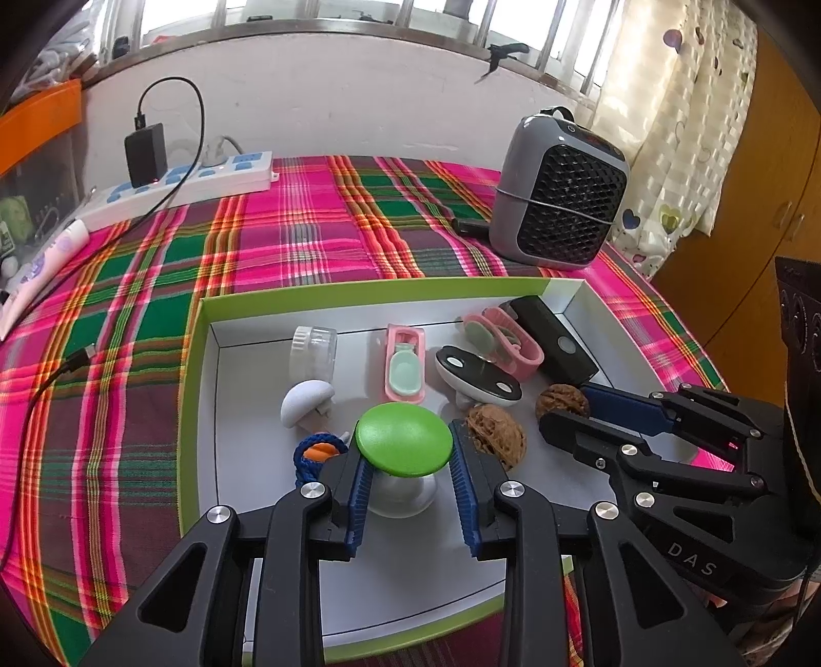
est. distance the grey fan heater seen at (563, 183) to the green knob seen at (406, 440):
216 mm
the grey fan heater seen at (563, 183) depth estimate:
195 mm
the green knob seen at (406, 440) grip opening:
33 mm
